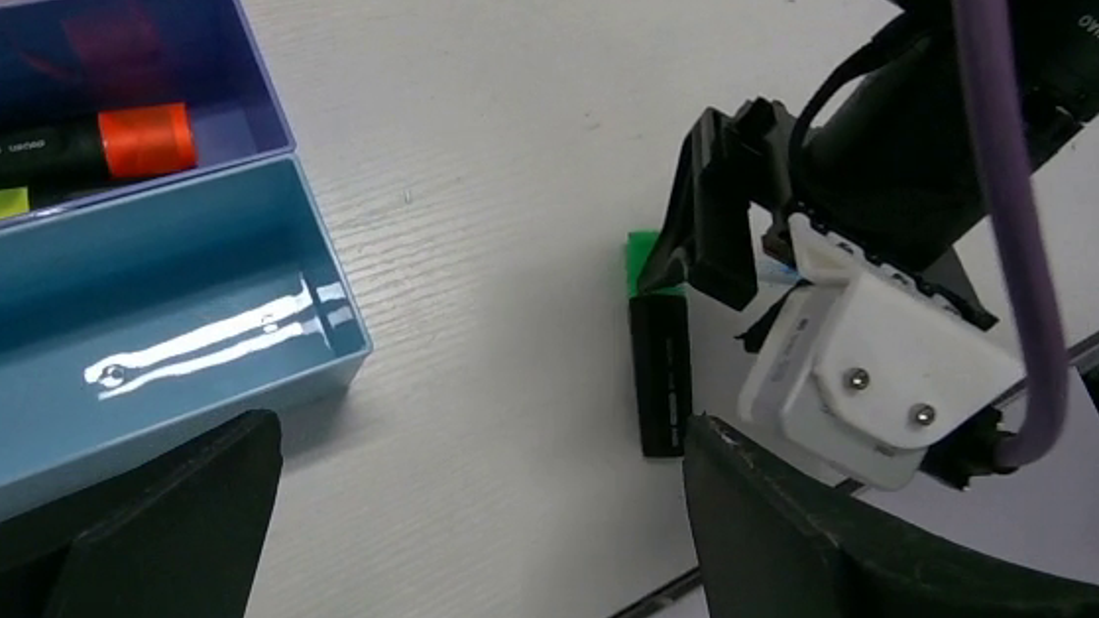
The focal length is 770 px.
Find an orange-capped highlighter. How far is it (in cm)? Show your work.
Pixel: (134, 142)
Endpoints: (37, 128), (47, 190)
Apparent span = √((47 - 37)² + (190 - 128)²) = 63 px
Real span ≈ 2.4 cm
Distance = focal length · real span / apparent span = 770 · 2.4 / 63 = 29.3 cm
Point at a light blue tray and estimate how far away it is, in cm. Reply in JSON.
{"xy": [73, 343], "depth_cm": 29.2}
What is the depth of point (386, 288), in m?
0.334
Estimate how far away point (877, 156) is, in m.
0.224
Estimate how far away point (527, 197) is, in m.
0.363
